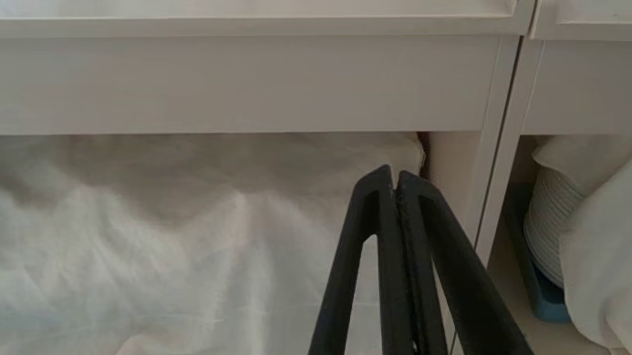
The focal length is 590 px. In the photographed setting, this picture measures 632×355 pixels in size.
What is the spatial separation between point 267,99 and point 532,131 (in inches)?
8.81

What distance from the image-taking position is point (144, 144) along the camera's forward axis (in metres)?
0.774

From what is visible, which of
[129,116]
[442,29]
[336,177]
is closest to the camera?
[442,29]

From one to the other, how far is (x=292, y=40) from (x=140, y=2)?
4.63 inches

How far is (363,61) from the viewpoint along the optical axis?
45.5 cm

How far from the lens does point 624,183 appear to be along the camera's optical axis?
2.148ft

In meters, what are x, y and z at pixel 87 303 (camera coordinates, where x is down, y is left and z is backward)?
(0.163, 0.296, -0.772)

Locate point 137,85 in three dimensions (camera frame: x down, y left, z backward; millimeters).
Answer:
(-72, 139, -474)

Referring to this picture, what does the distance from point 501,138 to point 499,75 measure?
0.068 m

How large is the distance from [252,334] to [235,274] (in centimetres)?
8.2

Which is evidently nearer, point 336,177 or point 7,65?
point 7,65

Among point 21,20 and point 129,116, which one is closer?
point 21,20

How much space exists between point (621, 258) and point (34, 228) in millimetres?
725

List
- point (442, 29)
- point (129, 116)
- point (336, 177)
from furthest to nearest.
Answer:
point (336, 177) > point (129, 116) > point (442, 29)

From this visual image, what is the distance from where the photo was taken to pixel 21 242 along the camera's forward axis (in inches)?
29.41

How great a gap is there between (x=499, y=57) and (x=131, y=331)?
588mm

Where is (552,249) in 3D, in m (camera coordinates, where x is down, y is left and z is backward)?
(0.098, -0.322, -0.788)

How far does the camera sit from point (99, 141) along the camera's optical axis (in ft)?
2.555

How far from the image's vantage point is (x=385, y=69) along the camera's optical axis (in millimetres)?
460

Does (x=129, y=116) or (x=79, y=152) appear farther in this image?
(x=79, y=152)

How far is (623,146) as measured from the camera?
65.1 centimetres

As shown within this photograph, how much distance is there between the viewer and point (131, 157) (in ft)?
2.498

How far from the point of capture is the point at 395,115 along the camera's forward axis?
489 mm
